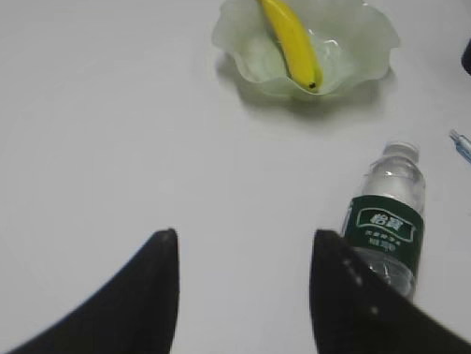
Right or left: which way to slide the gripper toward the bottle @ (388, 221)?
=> Right, judging by the image.
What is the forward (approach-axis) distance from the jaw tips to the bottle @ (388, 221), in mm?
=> Around 208mm forward.
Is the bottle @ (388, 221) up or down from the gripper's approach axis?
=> The gripper should go down.
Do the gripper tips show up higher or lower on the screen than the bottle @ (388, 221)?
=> In the shot, the gripper tips appear lower than the bottle @ (388, 221).
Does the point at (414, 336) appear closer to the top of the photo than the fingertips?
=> No.
